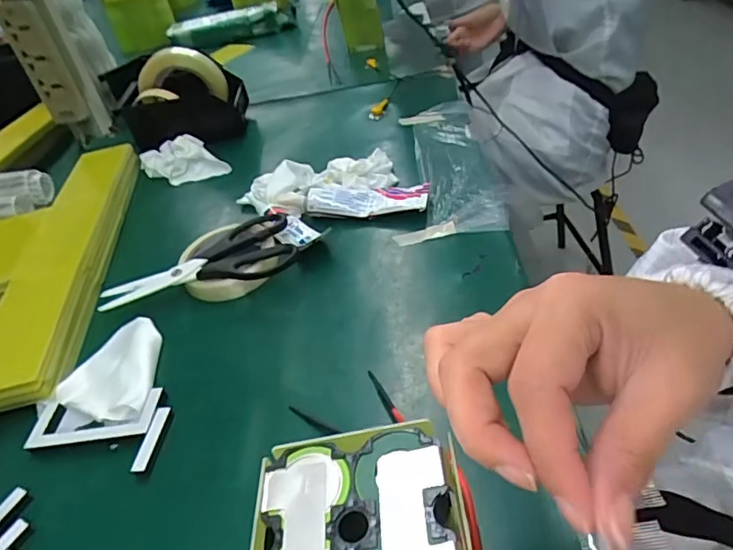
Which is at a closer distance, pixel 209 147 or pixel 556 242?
pixel 209 147

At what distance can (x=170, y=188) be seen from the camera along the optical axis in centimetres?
71.5

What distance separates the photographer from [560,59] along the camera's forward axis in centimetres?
91.1

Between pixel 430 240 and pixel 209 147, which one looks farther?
pixel 209 147

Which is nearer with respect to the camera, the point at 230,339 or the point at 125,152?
the point at 230,339

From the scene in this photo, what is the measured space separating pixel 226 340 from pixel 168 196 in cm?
32.4

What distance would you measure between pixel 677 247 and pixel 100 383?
442mm

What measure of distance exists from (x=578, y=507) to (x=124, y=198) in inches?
26.52

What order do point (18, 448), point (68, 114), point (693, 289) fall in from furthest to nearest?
point (68, 114) > point (18, 448) > point (693, 289)

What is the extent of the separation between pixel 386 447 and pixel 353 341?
24.1 cm

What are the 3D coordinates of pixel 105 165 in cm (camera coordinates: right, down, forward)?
(-36.8, -15.6, 74.9)

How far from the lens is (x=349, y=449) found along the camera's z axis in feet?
0.68

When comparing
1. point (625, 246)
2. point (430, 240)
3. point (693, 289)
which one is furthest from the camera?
point (625, 246)

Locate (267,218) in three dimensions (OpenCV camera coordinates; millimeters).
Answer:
(-106, -60, 562)

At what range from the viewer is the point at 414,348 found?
423 millimetres

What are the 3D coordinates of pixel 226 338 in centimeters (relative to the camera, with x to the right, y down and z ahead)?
(-12.4, 5.6, 47.6)

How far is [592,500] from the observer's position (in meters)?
0.15

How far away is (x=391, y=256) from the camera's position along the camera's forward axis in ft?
1.70

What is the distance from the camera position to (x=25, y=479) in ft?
1.30

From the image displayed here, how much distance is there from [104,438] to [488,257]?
348 millimetres

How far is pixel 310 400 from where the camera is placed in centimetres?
40.5

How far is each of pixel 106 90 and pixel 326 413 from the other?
762 millimetres

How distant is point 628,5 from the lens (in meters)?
0.84
